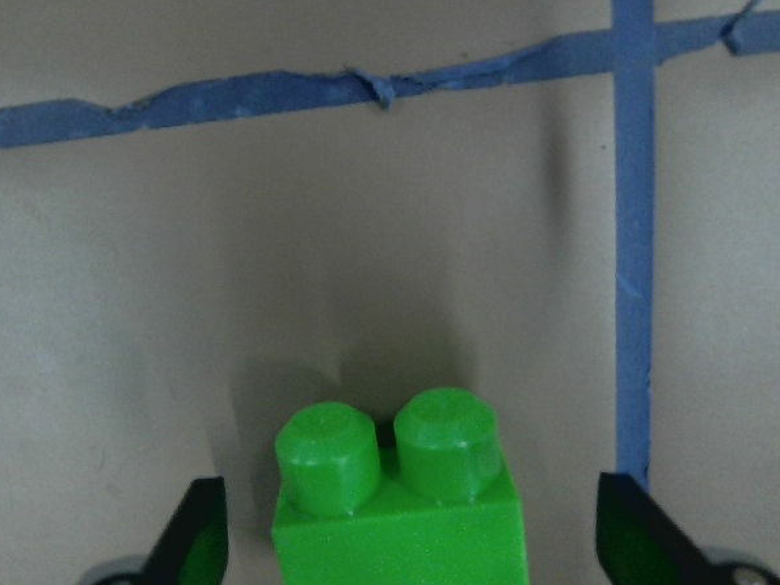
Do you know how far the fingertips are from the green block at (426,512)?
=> 1.2 centimetres
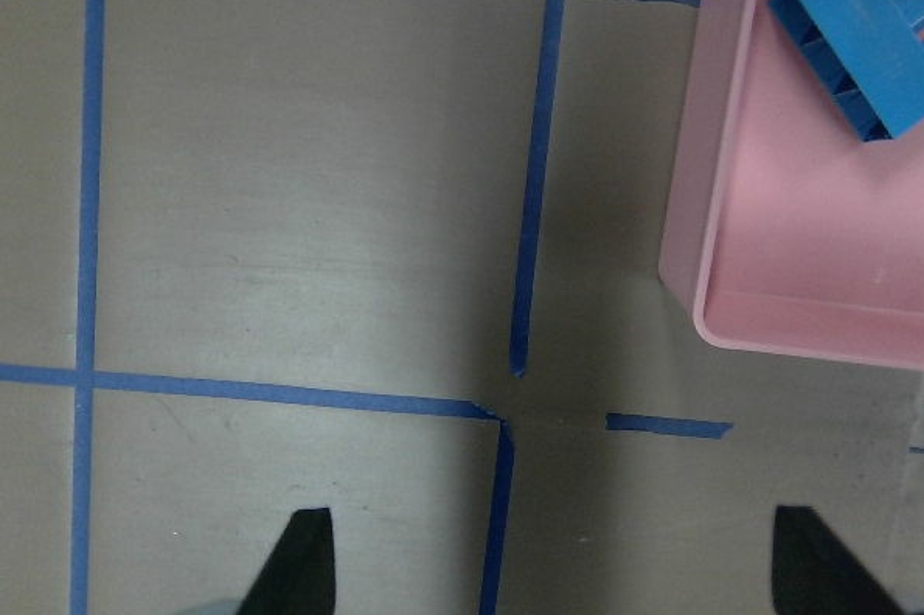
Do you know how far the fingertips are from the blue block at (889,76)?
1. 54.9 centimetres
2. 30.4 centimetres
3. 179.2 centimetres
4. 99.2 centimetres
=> 2
